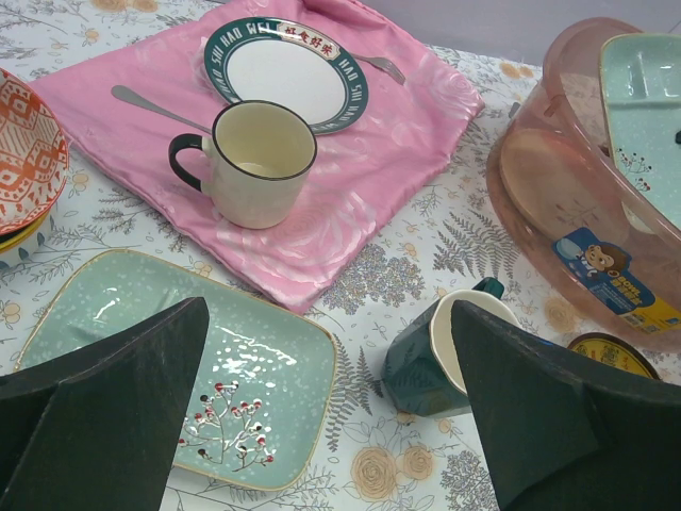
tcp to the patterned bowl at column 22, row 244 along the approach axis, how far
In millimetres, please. 109
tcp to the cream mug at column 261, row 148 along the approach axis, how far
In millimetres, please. 259
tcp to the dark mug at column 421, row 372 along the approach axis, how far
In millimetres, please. 45
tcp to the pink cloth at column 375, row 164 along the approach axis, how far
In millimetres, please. 316
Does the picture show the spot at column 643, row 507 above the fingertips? no
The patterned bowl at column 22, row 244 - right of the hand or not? no
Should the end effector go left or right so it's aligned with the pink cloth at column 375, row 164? right
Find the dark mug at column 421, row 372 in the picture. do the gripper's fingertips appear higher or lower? higher
